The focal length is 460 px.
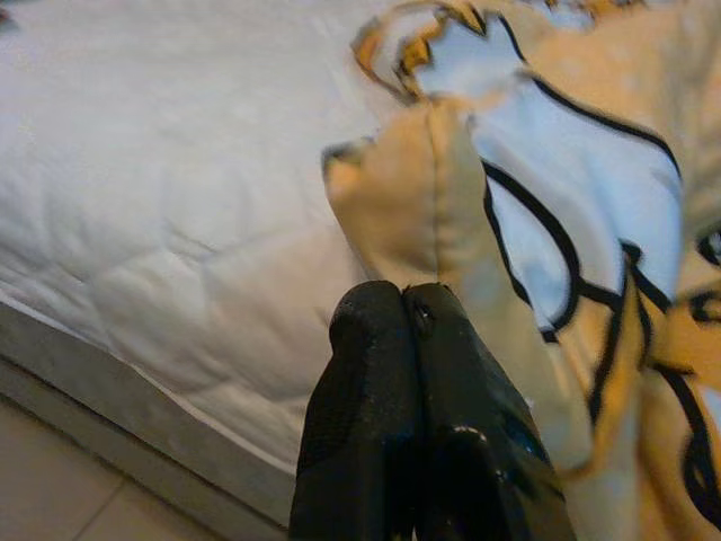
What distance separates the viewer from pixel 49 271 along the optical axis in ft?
1.229

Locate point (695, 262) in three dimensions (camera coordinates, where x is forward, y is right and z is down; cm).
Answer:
(24.1, 17.4, -0.5)

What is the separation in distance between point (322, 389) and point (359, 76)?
0.493 m

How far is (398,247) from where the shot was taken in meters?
0.116

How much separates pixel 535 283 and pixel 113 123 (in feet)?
1.422

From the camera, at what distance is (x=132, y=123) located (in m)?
0.440

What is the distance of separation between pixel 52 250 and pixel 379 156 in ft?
1.196

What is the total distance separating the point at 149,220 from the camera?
0.353m

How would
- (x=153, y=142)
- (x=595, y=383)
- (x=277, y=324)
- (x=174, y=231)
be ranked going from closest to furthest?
(x=595, y=383) < (x=277, y=324) < (x=174, y=231) < (x=153, y=142)

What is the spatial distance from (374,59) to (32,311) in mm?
403

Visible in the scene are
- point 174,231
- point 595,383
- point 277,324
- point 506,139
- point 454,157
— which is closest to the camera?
point 454,157

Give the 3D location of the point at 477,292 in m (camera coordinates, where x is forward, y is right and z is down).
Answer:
(0.116, 0.028, 0.005)

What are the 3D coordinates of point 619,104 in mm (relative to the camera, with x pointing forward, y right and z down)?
(221, 123, -81)

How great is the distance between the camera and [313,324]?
10.58 inches

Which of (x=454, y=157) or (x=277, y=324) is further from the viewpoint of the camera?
(x=277, y=324)

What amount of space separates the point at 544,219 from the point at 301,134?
278 millimetres

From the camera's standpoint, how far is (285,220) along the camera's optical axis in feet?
1.081

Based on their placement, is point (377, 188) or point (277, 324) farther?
point (277, 324)

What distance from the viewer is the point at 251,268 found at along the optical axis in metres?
0.310

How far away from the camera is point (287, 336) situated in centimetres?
27.5

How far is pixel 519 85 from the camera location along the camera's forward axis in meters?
0.233

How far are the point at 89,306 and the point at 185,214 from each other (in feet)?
0.348

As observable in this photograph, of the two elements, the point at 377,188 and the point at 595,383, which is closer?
the point at 377,188
